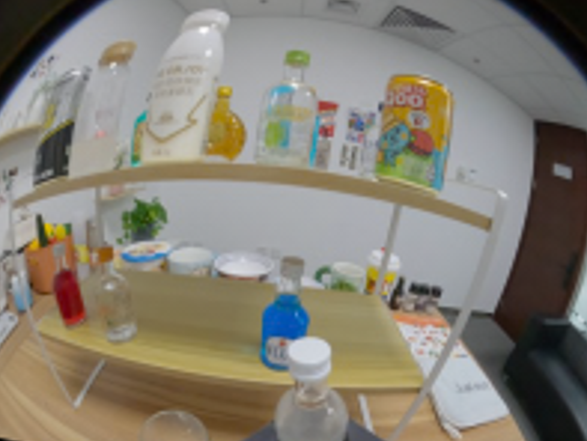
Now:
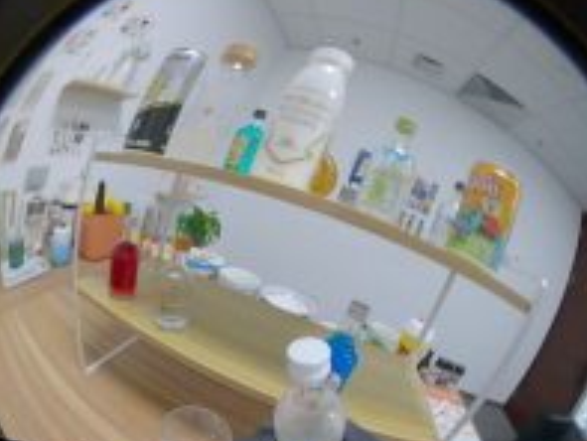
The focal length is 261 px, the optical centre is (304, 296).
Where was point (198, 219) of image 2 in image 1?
[141, 210]
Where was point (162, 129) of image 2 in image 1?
[62, 152]
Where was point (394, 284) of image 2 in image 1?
[352, 218]
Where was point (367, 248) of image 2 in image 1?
[317, 190]
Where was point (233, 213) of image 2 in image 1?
[175, 192]
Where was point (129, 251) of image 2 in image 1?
[67, 278]
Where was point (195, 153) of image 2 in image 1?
[91, 163]
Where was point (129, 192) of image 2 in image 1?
[66, 212]
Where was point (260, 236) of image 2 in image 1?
[207, 207]
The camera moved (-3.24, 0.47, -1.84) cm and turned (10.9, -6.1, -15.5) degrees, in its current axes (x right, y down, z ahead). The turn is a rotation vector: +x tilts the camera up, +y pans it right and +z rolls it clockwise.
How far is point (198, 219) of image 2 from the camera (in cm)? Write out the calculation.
In image 1: (141, 210)
Lens distortion: too large to triangulate
Estimated depth ≈ 135.7 cm
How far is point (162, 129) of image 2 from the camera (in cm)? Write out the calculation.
In image 1: (62, 152)
Lens distortion: too large to triangulate
Estimated depth ≈ 20.2 cm
